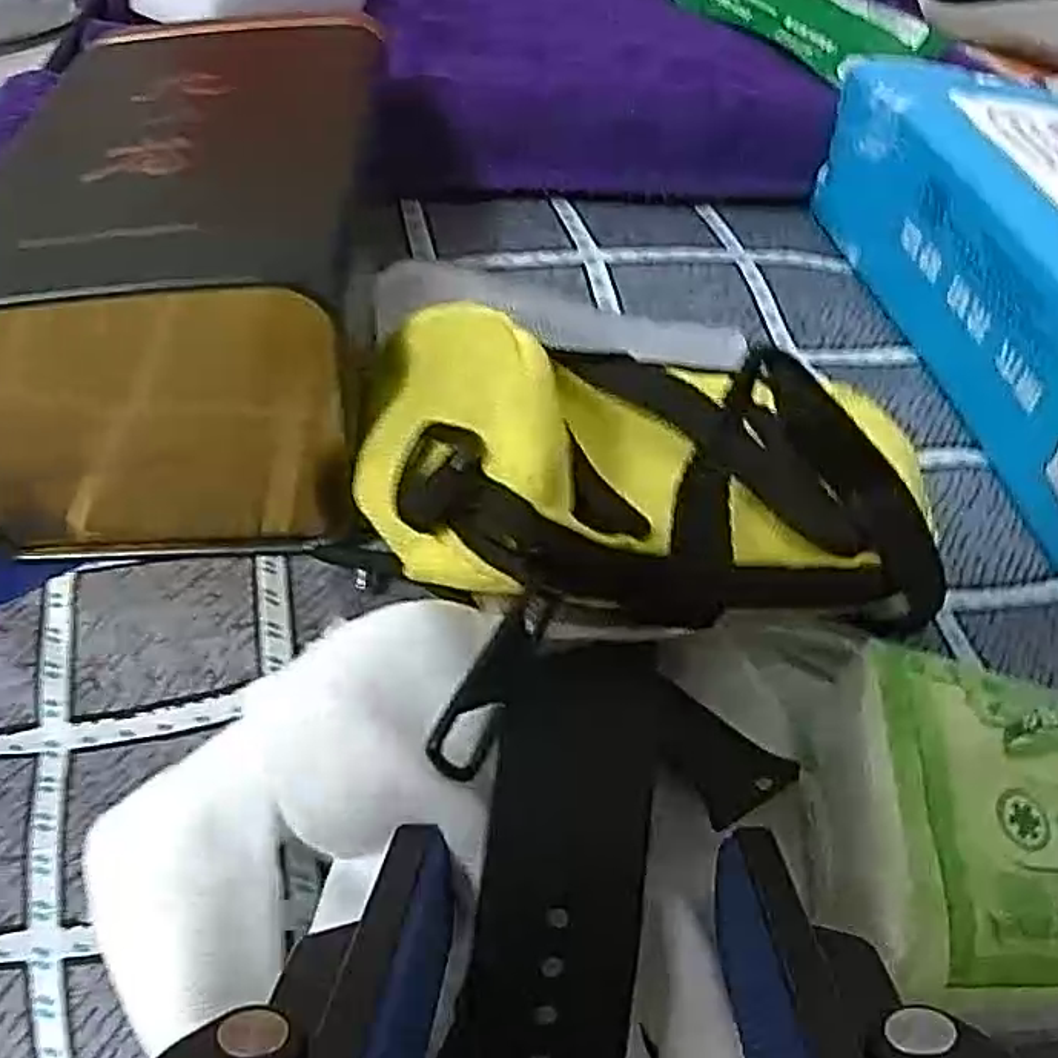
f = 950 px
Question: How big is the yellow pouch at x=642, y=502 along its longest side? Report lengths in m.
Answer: ~0.091 m

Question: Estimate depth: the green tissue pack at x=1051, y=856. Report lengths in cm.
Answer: ~11.8 cm

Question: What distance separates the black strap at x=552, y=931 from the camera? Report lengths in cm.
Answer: ~10.9 cm

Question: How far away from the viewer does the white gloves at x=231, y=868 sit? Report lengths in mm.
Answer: ~113 mm

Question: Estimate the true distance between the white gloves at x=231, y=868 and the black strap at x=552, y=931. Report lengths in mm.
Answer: ~42 mm

